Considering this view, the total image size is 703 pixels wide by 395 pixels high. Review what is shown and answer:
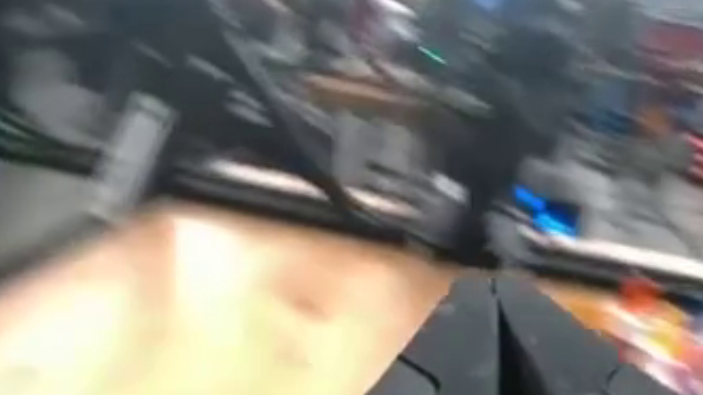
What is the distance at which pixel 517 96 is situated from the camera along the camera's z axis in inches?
23.30

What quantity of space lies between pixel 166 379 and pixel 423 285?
291 mm

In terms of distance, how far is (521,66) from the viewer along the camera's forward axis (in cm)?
59.3

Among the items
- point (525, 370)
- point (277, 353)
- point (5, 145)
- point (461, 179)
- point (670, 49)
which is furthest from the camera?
point (670, 49)

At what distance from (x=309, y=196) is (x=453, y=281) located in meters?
0.220

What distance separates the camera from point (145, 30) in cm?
73.7

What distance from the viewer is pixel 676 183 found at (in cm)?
390.0

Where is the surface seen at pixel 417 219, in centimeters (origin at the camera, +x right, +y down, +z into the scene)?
(7.8, 2.6, 80.1)

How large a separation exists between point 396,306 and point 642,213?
3.292 m

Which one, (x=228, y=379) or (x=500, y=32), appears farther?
(x=500, y=32)

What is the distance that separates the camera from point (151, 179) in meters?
0.787

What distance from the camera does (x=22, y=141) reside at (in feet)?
2.792

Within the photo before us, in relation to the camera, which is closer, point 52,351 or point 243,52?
point 52,351

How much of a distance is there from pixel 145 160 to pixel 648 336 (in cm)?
54.8

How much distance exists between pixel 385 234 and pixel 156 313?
30.8cm

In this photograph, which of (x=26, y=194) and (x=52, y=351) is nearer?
(x=52, y=351)

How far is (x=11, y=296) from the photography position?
1.745ft

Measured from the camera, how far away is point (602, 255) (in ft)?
2.601

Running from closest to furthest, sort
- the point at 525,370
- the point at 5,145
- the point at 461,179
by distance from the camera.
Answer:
the point at 525,370 < the point at 461,179 < the point at 5,145

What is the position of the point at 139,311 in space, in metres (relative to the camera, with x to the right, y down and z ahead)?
(-0.161, 0.087, 0.543)

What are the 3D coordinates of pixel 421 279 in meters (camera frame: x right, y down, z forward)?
(0.072, 0.082, 0.694)

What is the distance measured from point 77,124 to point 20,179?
0.382ft

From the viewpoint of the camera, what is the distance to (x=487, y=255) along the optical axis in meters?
0.750
